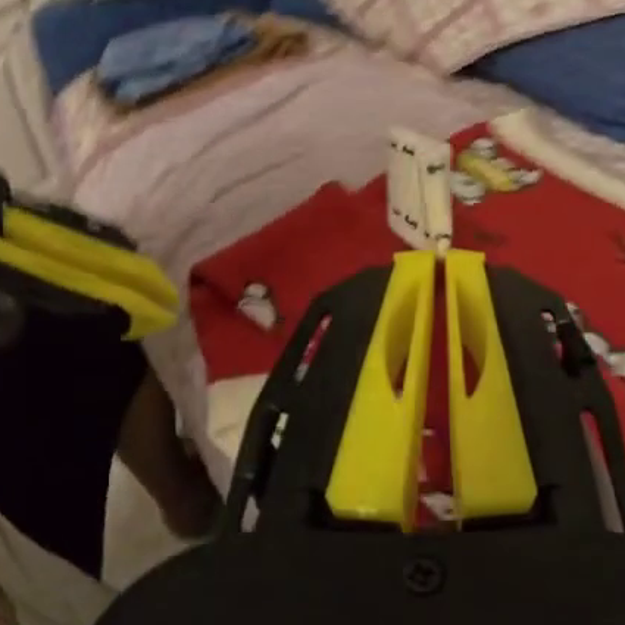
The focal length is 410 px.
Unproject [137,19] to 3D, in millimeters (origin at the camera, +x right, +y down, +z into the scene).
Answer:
(-414, -568, 717)

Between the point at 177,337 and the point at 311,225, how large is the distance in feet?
0.459

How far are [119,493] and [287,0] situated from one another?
1.071 metres

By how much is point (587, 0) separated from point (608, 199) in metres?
0.278

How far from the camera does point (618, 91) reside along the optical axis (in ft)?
1.196

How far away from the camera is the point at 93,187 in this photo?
49.4cm

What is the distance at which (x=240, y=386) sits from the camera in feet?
0.912

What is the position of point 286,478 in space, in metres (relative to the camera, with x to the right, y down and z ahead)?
(-0.006, 0.028, 0.070)

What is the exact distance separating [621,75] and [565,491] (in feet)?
1.802

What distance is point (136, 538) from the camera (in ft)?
2.429

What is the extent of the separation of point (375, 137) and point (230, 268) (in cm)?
24.5

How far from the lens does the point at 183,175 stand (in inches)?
17.33

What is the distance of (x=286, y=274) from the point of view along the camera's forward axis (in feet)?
1.025

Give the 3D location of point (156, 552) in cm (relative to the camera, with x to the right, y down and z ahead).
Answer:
(-32.2, 44.5, 72.0)

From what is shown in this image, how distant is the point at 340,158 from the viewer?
42.4 centimetres

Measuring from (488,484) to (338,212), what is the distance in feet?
0.968

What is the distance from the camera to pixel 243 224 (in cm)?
37.7

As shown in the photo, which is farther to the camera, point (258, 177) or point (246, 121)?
point (246, 121)

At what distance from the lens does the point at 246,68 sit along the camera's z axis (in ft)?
2.020

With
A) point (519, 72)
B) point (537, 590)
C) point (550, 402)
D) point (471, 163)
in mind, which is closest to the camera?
point (537, 590)

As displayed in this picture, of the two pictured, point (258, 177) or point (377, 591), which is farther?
point (258, 177)

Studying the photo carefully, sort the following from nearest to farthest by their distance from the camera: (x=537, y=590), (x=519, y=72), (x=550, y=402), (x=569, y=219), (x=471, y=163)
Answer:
(x=537, y=590), (x=550, y=402), (x=569, y=219), (x=471, y=163), (x=519, y=72)

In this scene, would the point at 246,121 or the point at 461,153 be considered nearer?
the point at 461,153
